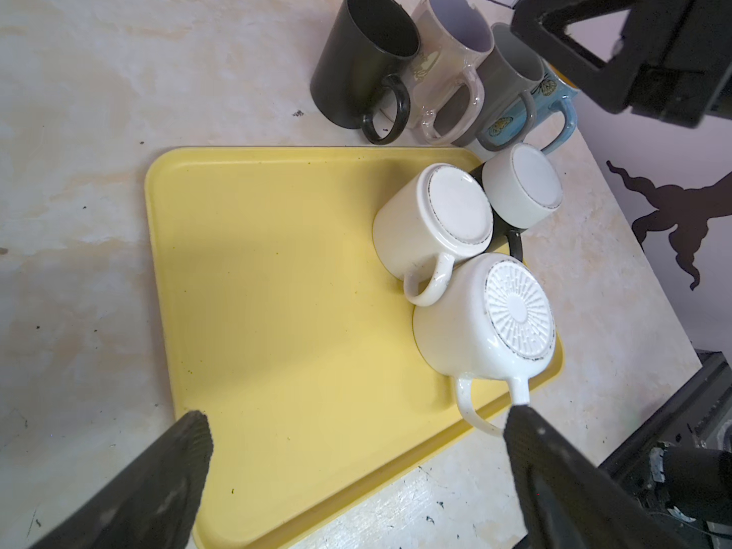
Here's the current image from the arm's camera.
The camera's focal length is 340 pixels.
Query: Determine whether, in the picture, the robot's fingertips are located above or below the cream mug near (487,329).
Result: Below.
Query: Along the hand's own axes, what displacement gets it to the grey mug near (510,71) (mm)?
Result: 166 millimetres right, 75 millimetres up and 328 millimetres forward.
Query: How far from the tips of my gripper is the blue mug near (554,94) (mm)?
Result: 448 millimetres.
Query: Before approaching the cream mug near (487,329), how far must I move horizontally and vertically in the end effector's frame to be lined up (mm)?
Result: 95 millimetres right and 75 millimetres down.
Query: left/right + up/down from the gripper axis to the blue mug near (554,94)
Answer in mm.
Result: 244 millimetres right and 50 millimetres up.
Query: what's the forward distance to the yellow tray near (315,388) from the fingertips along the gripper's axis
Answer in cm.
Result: 12.2 centimetres.
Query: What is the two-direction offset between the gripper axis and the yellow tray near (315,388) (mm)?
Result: 29 millimetres left and 123 millimetres down.
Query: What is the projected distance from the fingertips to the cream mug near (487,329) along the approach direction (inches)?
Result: 4.9 inches.
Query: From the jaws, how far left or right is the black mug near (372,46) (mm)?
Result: 18 millimetres right.
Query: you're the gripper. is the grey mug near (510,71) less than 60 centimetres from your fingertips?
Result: Yes.
